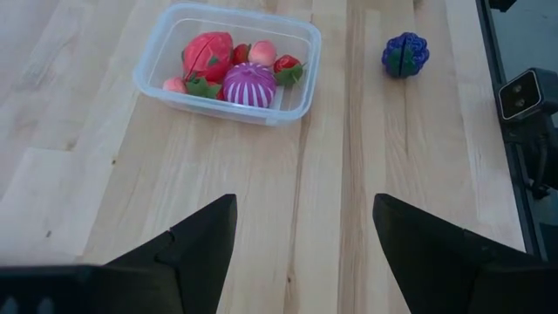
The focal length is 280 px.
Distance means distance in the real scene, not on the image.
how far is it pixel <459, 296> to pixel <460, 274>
approx 0.005 m
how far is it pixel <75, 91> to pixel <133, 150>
approx 0.108 m
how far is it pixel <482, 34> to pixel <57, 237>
approx 0.554 m
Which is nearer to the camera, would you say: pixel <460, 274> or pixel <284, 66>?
It looks like pixel <460, 274> is nearer.
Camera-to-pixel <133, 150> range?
Looks like 0.295 m.
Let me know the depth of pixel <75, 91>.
The depth is 0.318 m.
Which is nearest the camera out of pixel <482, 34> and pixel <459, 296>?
That's pixel <459, 296>.
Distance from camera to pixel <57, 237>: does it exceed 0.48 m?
no
